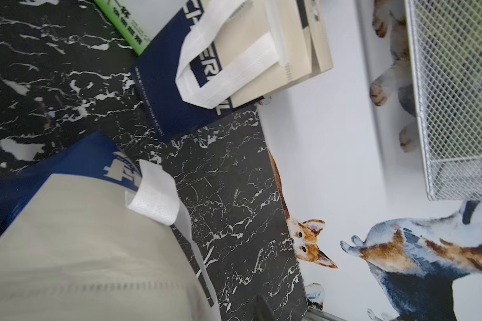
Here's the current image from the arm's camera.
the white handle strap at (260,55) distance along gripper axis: 6.9 in.
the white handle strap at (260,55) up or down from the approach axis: Up.
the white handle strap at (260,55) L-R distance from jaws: Right by 1.3 in.
